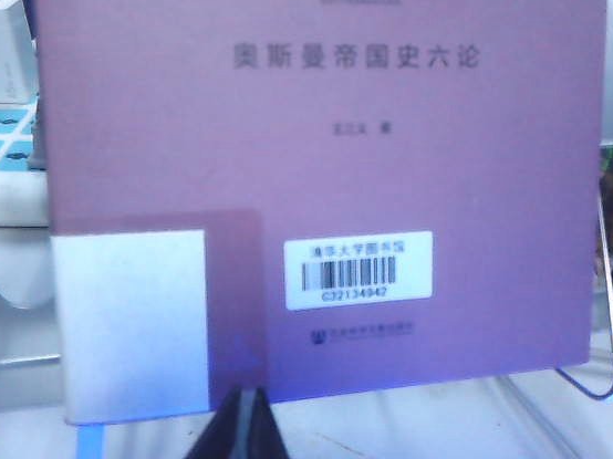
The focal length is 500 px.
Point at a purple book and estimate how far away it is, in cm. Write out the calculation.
Pixel: (322, 149)
Endpoints: (50, 176), (596, 176)
Size in pixels = 596 - 50 = 546 px
Physical size: about 14.8 cm
Distance from the camera = focal length * physical size / size in pixels = 500 * 14.8 / 546 = 13.6 cm
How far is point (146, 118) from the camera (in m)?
0.12
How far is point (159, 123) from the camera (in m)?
0.12
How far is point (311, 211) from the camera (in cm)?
12.9
